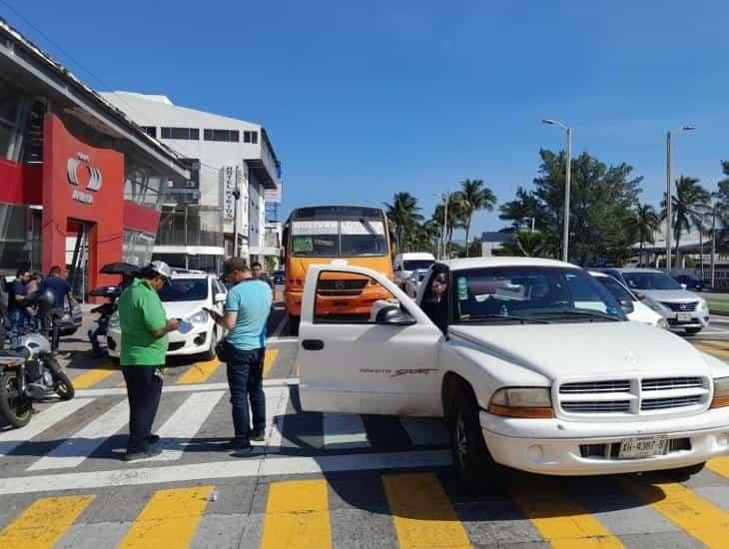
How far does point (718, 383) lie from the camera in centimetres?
423

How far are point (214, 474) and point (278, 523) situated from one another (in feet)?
4.02

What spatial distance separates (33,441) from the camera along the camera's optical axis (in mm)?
6406

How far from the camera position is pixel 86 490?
495 centimetres

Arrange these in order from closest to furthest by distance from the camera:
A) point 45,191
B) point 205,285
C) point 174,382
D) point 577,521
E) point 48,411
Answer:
point 577,521
point 48,411
point 174,382
point 205,285
point 45,191

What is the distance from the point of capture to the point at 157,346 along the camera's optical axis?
18.1 ft

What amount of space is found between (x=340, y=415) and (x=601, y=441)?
12.0 ft

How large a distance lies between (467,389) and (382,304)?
5.81 ft

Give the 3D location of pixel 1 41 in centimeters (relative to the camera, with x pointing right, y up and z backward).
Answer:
(-1059, 680, -1828)

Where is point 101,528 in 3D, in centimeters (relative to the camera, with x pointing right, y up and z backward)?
(-177, -171, -422)

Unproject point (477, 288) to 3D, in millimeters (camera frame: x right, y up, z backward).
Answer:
(1008, -129, -5574)

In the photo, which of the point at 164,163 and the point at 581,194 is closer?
the point at 164,163

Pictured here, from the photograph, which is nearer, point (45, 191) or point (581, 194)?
point (45, 191)

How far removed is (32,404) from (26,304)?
11.4 feet

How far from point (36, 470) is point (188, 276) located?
7520 mm

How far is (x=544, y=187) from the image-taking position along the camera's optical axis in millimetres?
61312

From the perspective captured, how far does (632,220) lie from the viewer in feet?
208

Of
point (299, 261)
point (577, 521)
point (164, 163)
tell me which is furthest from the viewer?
point (164, 163)

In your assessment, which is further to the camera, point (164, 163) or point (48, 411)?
point (164, 163)

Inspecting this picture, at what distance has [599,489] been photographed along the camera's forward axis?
471 cm

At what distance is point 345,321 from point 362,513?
176cm

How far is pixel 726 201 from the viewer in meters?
57.2

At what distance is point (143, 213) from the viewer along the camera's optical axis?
34.0 metres
